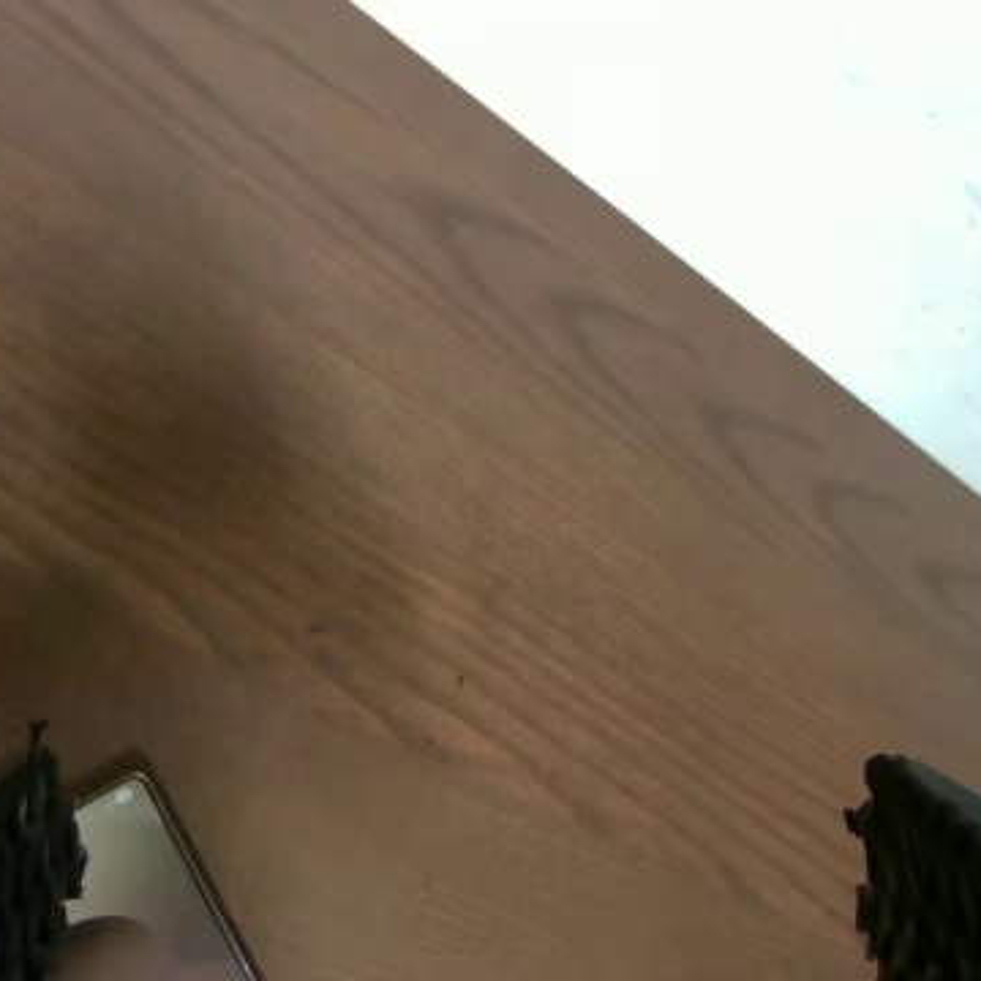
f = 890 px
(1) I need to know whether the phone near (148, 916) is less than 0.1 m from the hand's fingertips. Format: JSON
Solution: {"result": false}
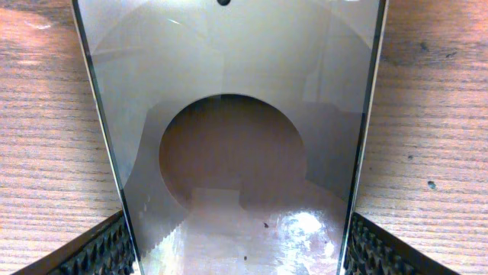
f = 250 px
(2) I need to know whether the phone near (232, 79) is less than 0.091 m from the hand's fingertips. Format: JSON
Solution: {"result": true}
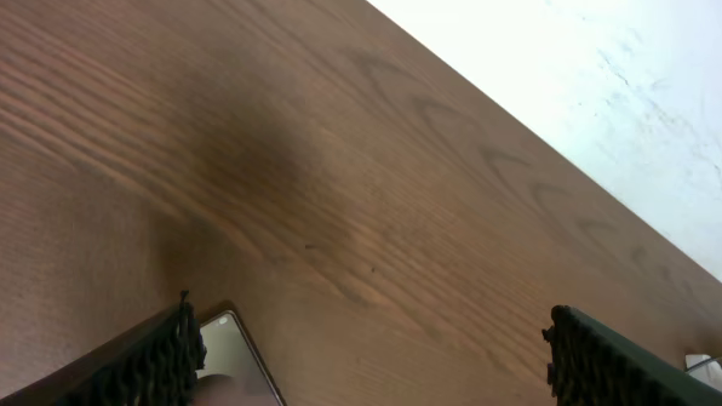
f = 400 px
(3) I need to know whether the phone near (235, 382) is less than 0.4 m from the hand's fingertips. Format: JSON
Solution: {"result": true}
